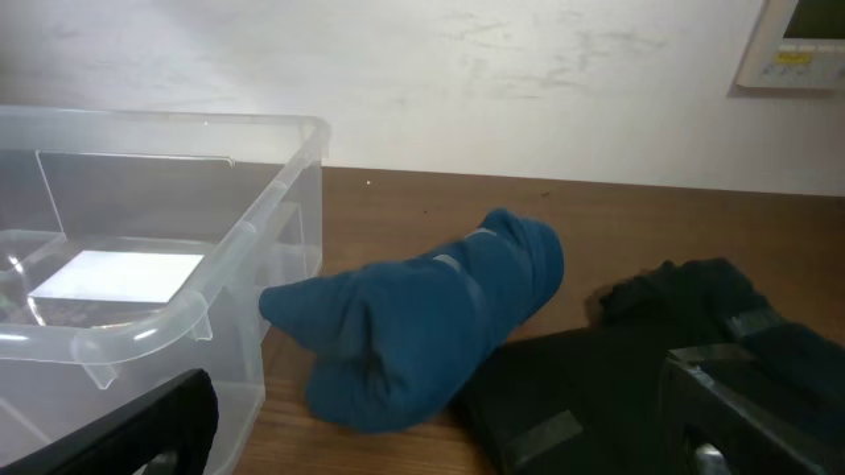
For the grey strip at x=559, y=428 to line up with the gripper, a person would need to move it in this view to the left.
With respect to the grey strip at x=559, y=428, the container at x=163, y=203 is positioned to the left in the frame.
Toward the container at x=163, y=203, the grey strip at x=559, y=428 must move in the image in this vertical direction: up.
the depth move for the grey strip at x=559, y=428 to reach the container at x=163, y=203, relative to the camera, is farther
